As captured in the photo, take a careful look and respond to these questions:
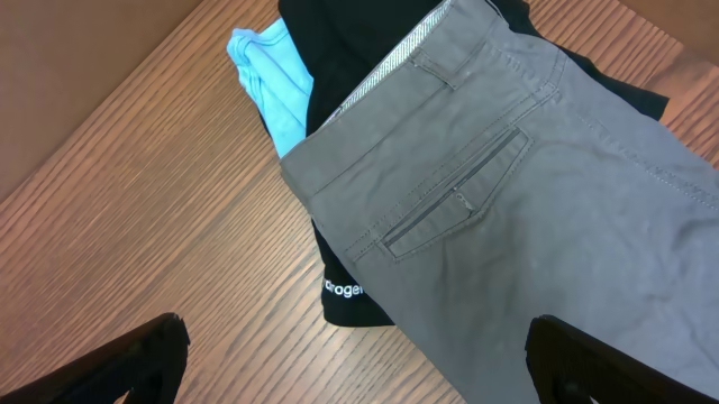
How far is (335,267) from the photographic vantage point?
286 mm

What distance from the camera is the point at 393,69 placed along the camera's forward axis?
28.9cm

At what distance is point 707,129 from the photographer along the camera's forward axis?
30.5 cm

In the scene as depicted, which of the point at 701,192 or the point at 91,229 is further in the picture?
the point at 91,229

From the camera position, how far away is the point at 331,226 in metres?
0.271

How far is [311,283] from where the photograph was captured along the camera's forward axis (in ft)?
1.025

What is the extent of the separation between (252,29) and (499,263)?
1.007 feet

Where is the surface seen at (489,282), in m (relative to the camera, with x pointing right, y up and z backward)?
(0.092, -0.057, -0.252)

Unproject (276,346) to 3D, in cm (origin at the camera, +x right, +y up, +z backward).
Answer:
(-6.7, -12.3, -30.7)

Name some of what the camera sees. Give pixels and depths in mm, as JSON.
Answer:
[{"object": "sky-blue garment", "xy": [270, 83], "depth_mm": 320}, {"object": "black garment", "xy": [360, 297], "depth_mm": 283}, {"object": "grey trousers", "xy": [528, 202], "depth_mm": 251}]

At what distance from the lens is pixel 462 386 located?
10.43 inches

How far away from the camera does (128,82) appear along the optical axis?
35.6 centimetres

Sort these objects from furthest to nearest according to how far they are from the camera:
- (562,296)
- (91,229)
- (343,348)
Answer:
(91,229)
(343,348)
(562,296)

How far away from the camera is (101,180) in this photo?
1.126ft

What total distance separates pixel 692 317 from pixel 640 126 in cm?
13.7

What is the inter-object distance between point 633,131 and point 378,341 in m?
0.253

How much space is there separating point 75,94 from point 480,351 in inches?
15.98

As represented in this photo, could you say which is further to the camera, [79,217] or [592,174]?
[79,217]
